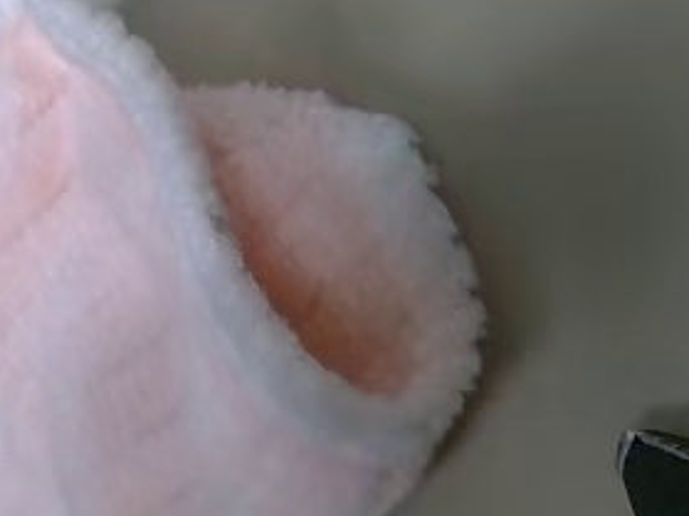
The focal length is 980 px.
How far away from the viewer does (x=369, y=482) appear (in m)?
0.118

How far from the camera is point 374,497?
0.392 ft

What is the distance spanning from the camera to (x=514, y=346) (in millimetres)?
114

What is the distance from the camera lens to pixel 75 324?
0.141 m

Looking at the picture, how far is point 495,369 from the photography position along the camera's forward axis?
0.376 feet

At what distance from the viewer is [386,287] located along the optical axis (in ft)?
0.383

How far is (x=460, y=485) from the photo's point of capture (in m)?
0.116

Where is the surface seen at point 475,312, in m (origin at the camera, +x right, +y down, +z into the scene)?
(0.015, 0.006, 0.115)

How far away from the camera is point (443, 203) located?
0.120 m

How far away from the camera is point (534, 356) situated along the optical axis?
0.369ft

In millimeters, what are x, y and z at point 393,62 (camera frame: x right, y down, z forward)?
(6, -24, 129)

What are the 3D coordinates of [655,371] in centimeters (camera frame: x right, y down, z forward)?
(3.1, 1.2, 10.5)
